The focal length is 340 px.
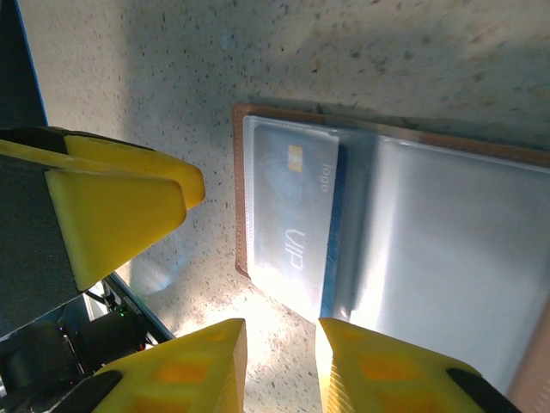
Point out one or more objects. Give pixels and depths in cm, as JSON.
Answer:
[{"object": "holder", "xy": [430, 242], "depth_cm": 11.3}, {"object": "card", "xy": [296, 224], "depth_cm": 15.4}]

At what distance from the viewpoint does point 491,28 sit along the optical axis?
95 mm

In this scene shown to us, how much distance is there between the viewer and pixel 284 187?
15.4 centimetres

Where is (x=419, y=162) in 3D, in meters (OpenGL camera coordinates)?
(0.047, 0.016, -0.110)

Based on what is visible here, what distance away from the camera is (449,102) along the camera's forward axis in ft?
0.35

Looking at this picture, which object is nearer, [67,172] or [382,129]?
[67,172]

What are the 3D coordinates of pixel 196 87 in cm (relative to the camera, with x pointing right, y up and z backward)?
(-4.9, 7.5, -20.6)

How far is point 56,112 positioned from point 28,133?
392mm

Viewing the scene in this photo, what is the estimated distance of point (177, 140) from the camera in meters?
0.24

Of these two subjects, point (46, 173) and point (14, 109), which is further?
point (14, 109)

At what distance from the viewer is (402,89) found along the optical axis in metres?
0.12

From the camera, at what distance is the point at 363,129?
13.2cm

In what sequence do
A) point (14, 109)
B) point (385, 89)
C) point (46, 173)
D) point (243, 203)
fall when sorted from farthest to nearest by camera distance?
point (14, 109)
point (243, 203)
point (385, 89)
point (46, 173)

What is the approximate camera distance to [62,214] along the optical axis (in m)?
0.09

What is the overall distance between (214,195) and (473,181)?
6.32 inches

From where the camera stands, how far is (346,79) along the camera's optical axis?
0.432 ft

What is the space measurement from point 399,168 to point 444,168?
16mm

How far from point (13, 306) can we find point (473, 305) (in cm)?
13.8
